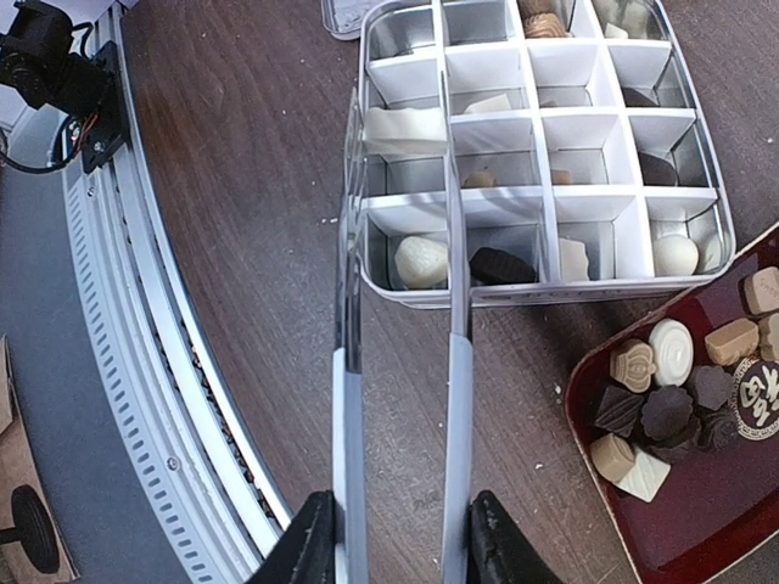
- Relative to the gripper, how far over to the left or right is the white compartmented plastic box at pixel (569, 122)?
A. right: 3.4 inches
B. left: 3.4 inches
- A. right: 3.4 inches
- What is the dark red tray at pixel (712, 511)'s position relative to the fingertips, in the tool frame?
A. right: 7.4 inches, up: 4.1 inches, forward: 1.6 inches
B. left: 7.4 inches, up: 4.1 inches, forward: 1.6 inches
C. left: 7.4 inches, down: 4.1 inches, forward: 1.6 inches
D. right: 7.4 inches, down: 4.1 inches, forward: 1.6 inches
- D. right: 7.4 inches, down: 4.1 inches, forward: 1.6 inches
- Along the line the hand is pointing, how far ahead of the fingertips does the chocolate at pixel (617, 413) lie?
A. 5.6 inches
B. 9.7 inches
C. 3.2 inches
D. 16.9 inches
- C. 3.2 inches
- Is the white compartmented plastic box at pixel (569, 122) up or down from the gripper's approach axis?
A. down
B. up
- B. up
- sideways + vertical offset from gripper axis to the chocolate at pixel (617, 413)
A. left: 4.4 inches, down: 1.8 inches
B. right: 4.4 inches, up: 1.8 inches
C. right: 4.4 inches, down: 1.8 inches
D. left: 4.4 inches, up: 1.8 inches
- C. right: 4.4 inches, down: 1.8 inches
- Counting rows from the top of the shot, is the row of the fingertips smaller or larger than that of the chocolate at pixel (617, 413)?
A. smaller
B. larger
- B. larger
